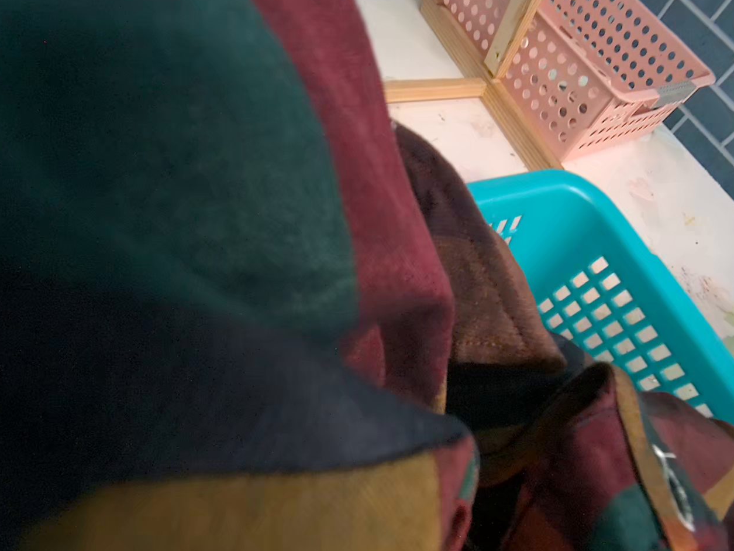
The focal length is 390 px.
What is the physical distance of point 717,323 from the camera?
0.320 m

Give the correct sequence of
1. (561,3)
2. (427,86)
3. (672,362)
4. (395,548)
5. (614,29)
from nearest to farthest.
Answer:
(395,548), (672,362), (427,86), (614,29), (561,3)

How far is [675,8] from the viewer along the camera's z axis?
481mm

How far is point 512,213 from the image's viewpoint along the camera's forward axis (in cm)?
18.5

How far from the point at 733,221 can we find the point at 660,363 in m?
0.375

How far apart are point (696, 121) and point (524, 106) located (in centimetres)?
32.0

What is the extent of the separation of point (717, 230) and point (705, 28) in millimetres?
261

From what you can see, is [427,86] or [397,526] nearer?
[397,526]

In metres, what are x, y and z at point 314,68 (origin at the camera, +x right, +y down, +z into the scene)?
(-0.007, -0.026, 0.057)

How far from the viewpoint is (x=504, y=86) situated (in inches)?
15.01

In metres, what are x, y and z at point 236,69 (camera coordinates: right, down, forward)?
(-0.015, -0.023, 0.051)

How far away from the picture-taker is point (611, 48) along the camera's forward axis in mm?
466

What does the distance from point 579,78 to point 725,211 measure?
10.57 inches

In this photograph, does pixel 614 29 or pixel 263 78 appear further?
pixel 614 29

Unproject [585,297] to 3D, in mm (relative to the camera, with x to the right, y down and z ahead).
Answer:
(130, 13, 217)

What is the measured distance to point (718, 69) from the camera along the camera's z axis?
1.496ft

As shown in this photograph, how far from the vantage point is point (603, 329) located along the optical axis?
0.695ft

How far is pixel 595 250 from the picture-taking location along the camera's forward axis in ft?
0.626

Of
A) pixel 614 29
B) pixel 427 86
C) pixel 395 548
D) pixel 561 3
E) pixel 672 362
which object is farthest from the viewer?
pixel 561 3

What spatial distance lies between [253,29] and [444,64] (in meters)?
0.399

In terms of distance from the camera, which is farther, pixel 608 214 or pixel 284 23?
pixel 608 214

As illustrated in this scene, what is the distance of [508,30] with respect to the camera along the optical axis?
0.342 m

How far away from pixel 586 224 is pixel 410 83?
22.7cm
